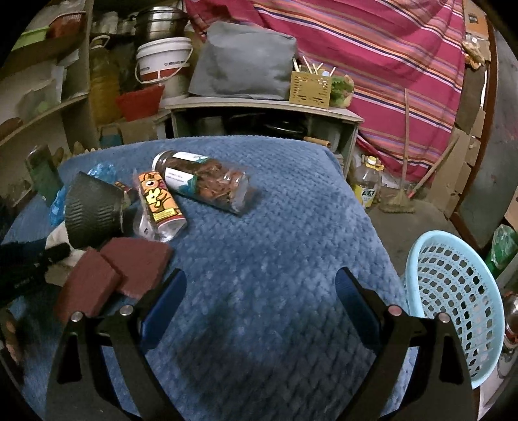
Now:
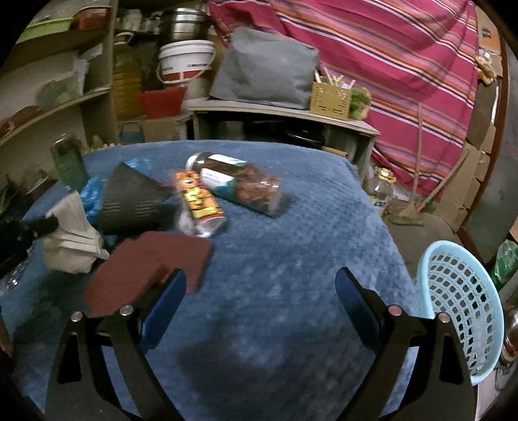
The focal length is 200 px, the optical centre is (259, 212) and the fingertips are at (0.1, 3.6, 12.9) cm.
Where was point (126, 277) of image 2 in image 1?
[88, 287]
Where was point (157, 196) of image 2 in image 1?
[117, 201]
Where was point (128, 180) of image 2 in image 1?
[88, 187]
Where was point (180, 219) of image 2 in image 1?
[141, 223]
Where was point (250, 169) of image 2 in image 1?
[213, 165]
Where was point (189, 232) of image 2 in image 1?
[150, 236]
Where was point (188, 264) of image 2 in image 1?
[146, 271]
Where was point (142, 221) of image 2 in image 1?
[104, 228]
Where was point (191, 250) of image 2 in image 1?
[150, 255]
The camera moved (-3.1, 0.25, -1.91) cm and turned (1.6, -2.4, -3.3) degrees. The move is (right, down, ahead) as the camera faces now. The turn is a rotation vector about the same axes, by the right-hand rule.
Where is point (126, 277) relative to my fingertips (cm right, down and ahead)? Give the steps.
Same point in image 1: (88, 287)
Lens distortion: too large to triangulate
Estimated depth ≈ 13.7 cm
Right of the camera ≈ -11.5 cm
Down from the camera ≈ 5.6 cm
Offset = (right, down, depth) - fingertips = (-11.5, 5.6, 13.7) - (0.1, 3.6, 12.9) = (-11.6, 2.0, 0.8) cm
Would closing now pinch that exact spot? no
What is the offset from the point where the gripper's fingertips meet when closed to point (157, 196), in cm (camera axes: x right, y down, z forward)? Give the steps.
Same point in image 1: (117, 201)
Lens distortion: too large to triangulate
Estimated depth ≈ 20.1 cm
Right of the camera ≈ -11.3 cm
Down from the camera ≈ -1.8 cm
Offset = (right, down, depth) - fingertips = (-11.3, -1.8, 20.1) - (0.1, 3.6, 12.9) = (-11.4, -5.4, 7.2) cm
Would closing now pinch that exact spot? no
